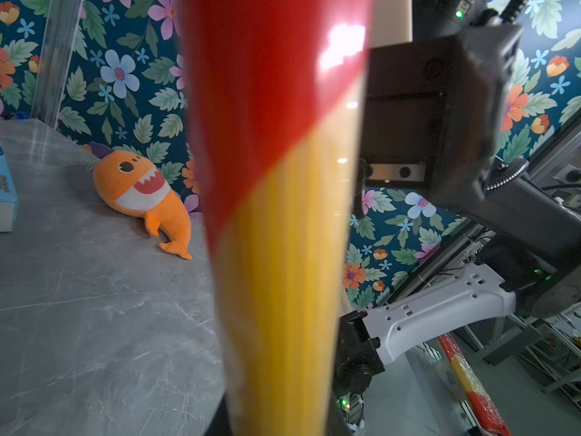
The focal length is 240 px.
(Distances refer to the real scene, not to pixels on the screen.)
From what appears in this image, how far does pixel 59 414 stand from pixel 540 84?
2.972 feet

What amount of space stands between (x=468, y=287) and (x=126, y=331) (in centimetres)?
47.1

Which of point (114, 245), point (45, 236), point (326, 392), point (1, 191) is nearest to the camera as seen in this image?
point (326, 392)

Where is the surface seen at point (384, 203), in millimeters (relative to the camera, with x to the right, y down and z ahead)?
(240, -34, 635)

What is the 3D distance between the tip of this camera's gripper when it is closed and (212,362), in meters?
0.321

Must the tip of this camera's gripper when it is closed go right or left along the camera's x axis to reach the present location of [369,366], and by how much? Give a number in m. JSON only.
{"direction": "right", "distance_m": 0.121}

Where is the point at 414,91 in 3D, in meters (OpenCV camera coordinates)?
(0.062, -0.059, 0.125)

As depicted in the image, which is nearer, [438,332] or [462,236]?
[438,332]

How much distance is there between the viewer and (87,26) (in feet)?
1.663

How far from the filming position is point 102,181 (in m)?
0.410

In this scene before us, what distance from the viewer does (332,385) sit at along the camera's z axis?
1.331 feet

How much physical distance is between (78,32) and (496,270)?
2.887 ft

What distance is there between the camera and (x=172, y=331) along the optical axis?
1.159 ft

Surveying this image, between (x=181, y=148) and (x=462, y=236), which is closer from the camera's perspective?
(x=181, y=148)

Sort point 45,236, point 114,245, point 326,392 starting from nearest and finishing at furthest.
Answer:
point 326,392, point 45,236, point 114,245

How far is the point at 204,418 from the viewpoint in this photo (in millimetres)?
297

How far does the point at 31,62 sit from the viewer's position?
48.8cm

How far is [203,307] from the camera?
41.7cm

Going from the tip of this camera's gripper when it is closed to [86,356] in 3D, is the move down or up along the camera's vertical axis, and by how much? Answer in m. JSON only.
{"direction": "down", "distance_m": 0.099}

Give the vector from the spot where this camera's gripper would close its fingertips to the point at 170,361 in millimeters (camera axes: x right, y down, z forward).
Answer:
(-158, 130, 228)

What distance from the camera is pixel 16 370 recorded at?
23.0 centimetres

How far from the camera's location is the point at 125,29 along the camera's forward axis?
507 millimetres

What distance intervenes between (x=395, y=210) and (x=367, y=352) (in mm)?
385

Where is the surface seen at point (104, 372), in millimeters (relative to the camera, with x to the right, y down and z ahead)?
(-216, 167, 270)

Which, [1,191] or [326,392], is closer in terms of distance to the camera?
[326,392]

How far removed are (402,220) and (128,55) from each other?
746 mm

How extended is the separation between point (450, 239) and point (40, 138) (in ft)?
3.218
